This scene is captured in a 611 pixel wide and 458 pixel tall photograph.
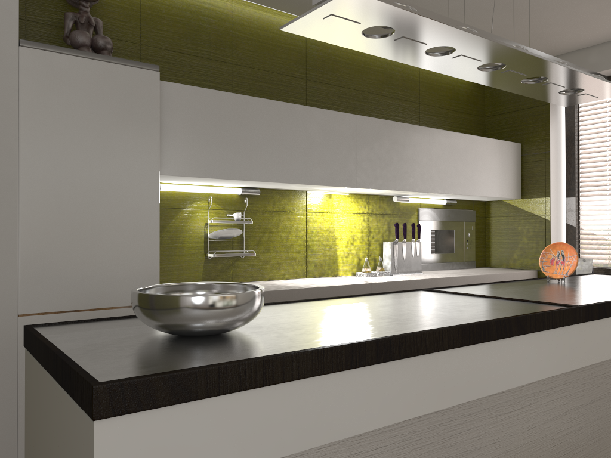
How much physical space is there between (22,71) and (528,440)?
7.42 ft

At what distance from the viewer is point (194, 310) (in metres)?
1.11

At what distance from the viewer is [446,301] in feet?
5.99

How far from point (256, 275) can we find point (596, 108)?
9.09 ft

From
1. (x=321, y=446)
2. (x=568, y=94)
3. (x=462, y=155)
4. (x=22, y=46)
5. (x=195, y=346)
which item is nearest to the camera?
(x=195, y=346)

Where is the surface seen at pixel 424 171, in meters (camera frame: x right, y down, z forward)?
(0.78, -0.38, 3.45)

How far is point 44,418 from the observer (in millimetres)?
1124

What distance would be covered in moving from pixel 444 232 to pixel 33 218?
2.94 metres

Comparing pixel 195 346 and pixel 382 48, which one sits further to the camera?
pixel 382 48

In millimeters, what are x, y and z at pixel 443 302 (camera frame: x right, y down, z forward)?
(467, 250, 1796)

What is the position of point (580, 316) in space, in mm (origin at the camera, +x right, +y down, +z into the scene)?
(864, 277, 1665)

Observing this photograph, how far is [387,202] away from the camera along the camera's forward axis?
3.71 meters

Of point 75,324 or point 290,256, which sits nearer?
point 75,324

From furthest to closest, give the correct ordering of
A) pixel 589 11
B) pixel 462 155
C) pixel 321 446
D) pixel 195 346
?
pixel 462 155
pixel 589 11
pixel 321 446
pixel 195 346

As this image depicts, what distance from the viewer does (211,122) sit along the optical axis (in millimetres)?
2553

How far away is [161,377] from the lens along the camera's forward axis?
2.83ft

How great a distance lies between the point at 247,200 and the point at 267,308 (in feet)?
4.62

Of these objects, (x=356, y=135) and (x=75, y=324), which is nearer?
(x=75, y=324)

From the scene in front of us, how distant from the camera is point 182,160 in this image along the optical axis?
246cm

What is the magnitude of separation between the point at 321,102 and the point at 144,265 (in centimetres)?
169

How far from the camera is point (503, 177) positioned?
396cm

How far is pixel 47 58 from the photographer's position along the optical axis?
2006mm

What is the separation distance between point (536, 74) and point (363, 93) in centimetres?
164
